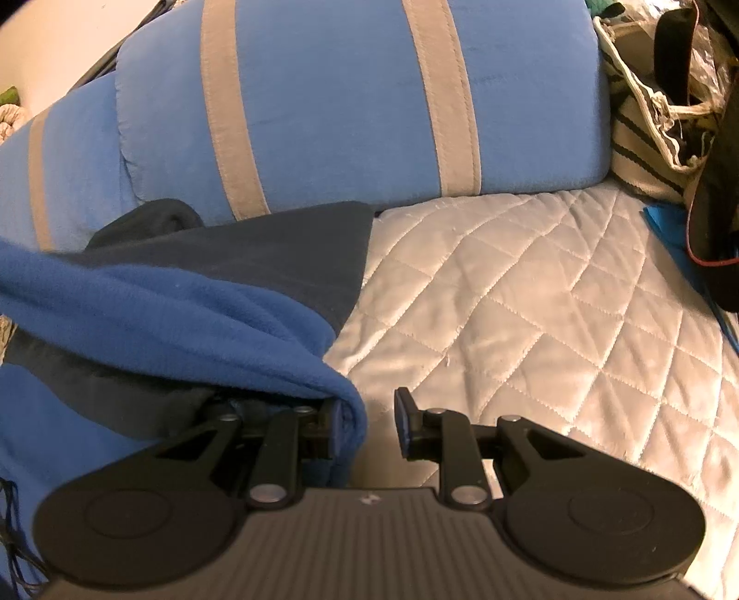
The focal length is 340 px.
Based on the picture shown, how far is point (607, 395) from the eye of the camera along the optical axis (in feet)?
0.499

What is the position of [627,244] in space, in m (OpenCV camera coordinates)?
(0.227, -0.056, 0.231)

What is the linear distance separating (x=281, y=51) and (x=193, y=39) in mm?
119

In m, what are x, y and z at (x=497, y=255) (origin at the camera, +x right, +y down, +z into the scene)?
(0.096, -0.039, 0.238)

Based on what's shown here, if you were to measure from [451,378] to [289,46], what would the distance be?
0.327 meters

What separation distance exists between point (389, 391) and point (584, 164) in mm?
307

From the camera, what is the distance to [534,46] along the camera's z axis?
22.8 cm

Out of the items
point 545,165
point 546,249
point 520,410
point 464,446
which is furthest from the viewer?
point 545,165

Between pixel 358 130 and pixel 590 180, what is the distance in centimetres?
25.1

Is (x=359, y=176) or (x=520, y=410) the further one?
(x=359, y=176)

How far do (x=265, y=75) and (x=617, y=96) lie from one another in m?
0.369

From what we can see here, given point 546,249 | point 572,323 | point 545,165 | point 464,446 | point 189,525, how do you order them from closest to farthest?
point 189,525, point 464,446, point 572,323, point 546,249, point 545,165

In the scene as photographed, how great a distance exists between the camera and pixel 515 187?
1.020 ft

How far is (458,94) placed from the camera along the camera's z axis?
0.868 feet

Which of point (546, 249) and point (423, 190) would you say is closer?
point (546, 249)

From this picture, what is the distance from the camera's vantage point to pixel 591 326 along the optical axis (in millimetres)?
187

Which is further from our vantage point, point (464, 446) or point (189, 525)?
point (464, 446)

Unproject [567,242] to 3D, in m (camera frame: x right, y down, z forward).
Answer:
(0.169, -0.056, 0.249)

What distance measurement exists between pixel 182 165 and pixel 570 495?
0.415 m

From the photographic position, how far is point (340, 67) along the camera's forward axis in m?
0.263

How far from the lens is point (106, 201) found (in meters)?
0.346

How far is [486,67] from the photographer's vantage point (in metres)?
0.247

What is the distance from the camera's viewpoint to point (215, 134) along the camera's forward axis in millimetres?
302
